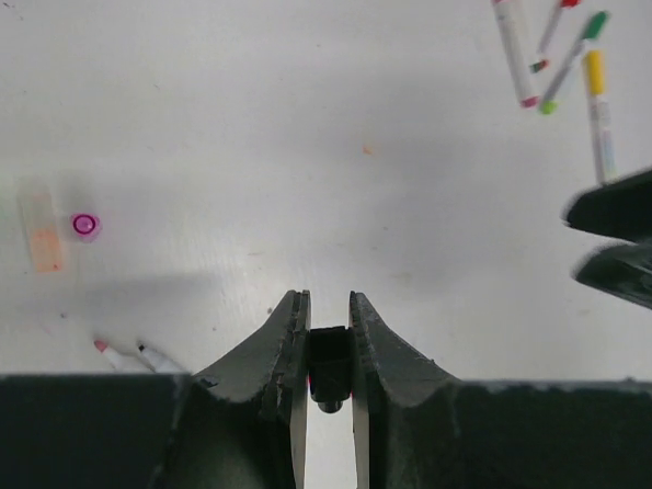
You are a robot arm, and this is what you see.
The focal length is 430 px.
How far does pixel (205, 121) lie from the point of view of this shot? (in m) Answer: Somewhere near 0.254 m.
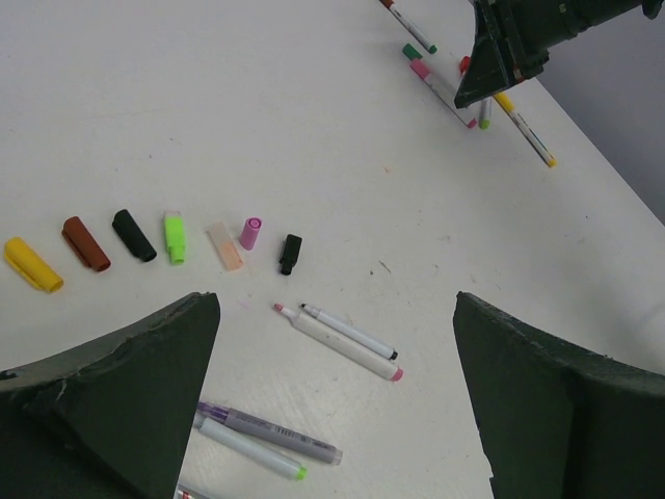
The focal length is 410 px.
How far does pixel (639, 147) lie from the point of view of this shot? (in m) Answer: Somewhere near 0.619 m.
